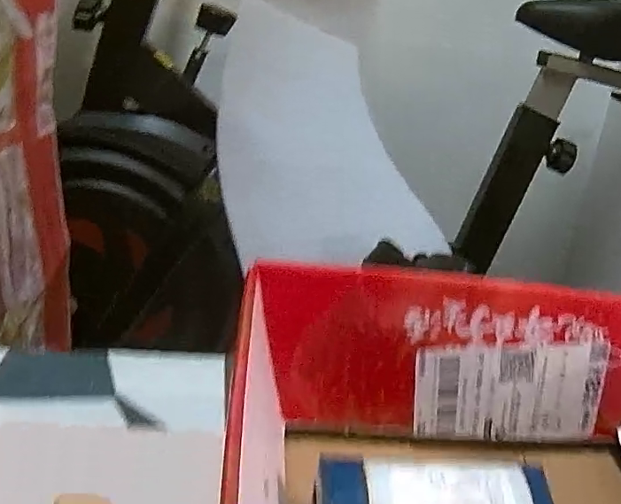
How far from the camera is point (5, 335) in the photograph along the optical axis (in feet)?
2.21

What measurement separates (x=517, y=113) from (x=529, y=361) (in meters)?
0.61

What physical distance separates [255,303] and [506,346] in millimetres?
160

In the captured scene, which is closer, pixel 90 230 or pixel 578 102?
pixel 90 230

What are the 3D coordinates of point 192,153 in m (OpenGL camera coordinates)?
(-0.163, 0.139, -0.903)

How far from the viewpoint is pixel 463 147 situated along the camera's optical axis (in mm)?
1204

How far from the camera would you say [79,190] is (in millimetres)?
918

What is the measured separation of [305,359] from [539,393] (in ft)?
0.51

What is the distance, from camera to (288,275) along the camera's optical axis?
0.38 m

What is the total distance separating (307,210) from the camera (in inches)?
36.22

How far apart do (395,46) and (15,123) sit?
0.69m

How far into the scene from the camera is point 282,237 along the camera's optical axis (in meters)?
0.89

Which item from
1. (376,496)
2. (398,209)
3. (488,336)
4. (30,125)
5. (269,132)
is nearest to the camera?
(376,496)

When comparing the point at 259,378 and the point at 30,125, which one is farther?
the point at 30,125

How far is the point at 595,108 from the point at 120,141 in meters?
0.87

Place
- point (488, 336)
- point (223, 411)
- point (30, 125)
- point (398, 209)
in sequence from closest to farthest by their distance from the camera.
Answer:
point (488, 336) → point (223, 411) → point (30, 125) → point (398, 209)

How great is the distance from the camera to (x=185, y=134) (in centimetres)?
90.6

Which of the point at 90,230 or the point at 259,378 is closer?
the point at 259,378

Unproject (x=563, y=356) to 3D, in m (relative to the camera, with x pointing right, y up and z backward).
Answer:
(0.162, -0.064, -0.400)

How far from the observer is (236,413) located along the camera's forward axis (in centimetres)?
25.8

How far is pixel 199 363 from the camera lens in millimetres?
514

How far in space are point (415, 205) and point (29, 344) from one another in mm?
604

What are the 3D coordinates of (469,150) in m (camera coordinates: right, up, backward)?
(0.290, 0.196, -1.206)
